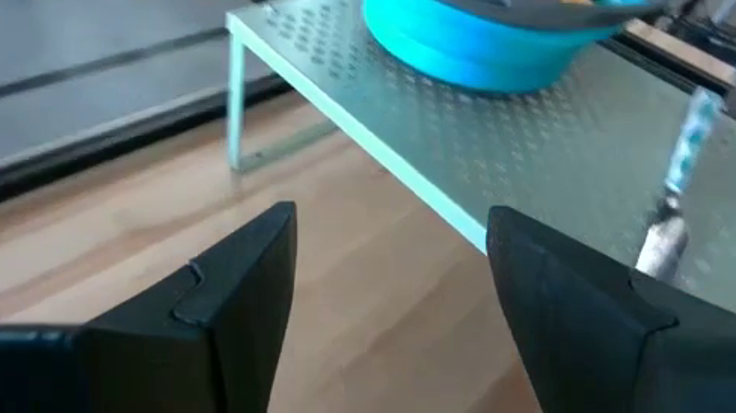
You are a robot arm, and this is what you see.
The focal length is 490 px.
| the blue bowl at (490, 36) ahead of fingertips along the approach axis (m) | 0.149 |
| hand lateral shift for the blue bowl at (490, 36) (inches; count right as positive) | 2.4 |
